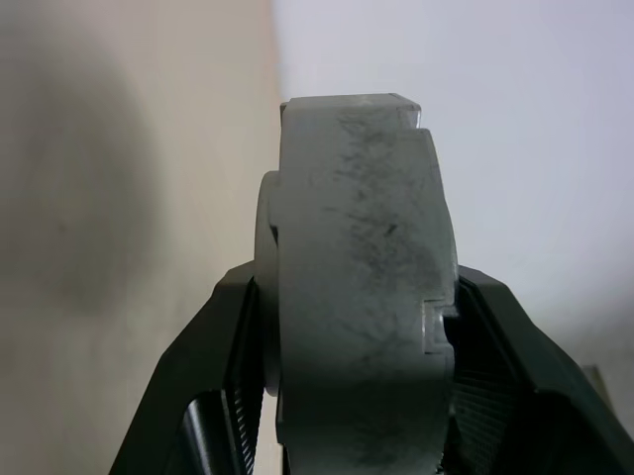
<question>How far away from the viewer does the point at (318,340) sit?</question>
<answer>Roughly 6.4 centimetres from the viewpoint.</answer>
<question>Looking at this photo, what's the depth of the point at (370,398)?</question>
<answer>It's 6.6 centimetres away.</answer>
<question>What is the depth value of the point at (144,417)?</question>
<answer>About 6.0 centimetres.</answer>
